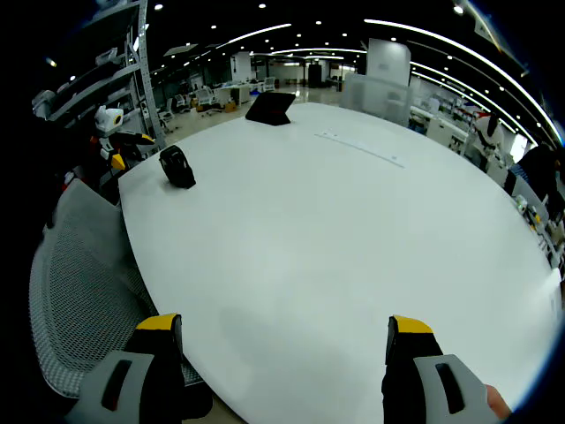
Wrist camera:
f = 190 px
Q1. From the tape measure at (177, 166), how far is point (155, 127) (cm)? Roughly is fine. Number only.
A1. 100

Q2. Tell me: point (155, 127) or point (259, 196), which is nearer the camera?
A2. point (259, 196)

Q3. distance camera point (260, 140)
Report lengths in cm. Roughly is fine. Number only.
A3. 50

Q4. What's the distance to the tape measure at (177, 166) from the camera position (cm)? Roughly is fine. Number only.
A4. 33

